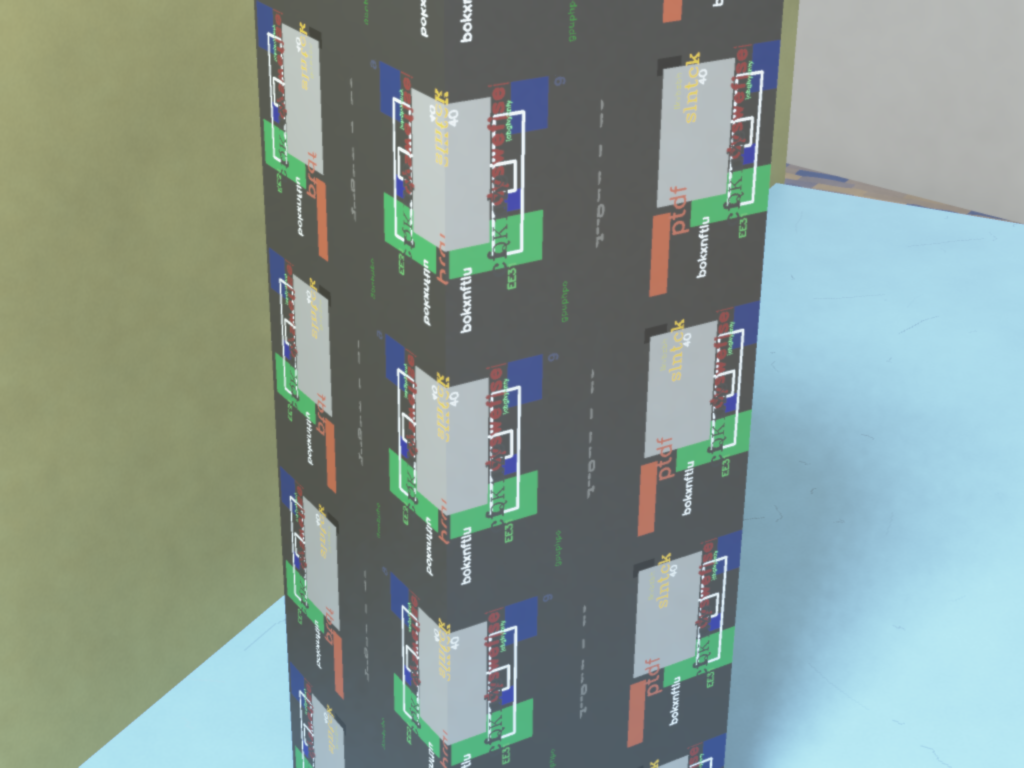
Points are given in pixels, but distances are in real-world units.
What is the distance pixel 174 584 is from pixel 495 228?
179mm

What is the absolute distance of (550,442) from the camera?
12.60 inches

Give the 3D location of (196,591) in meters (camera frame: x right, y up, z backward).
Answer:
(-0.080, -0.053, -0.445)

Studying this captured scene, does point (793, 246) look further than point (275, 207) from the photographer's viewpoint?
Yes

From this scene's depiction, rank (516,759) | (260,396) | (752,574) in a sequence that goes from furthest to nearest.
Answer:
(752,574) > (260,396) > (516,759)

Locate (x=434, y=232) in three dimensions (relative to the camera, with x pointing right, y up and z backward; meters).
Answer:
(-0.013, 0.025, -0.294)

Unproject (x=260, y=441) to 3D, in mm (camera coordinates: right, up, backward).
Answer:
(-65, -15, -458)

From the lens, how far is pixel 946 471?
555mm

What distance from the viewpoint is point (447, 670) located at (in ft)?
1.075

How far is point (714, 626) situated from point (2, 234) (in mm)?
165

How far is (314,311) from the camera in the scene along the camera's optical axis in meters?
0.344

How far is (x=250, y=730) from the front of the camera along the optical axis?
43.0cm

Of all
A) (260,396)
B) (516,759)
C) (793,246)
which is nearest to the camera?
(516,759)

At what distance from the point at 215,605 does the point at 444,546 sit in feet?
0.508

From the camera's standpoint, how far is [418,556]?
1.074 feet

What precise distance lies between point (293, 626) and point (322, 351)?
0.256 feet

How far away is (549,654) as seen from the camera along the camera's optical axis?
13.40 inches

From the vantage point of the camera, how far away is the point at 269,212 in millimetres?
353

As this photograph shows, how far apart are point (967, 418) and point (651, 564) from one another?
10.83 inches

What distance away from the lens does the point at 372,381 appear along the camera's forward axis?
328 mm

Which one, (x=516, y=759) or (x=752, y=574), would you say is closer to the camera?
(x=516, y=759)

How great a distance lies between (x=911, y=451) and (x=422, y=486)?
28.7 centimetres
